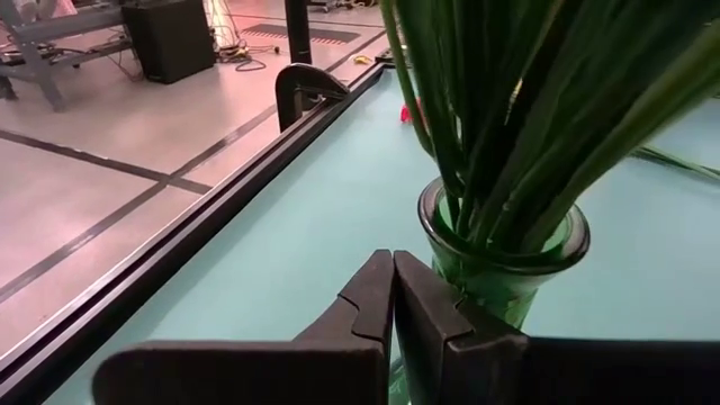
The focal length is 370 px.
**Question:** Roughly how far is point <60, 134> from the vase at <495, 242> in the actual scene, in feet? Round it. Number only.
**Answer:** 10

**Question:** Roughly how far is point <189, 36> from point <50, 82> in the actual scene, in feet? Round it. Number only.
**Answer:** 3

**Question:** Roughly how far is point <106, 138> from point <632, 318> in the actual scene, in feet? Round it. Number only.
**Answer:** 9

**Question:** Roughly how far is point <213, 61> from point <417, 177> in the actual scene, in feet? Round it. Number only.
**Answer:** 12

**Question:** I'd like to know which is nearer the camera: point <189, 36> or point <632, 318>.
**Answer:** point <632, 318>

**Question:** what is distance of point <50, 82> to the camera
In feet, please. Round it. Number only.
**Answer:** 9

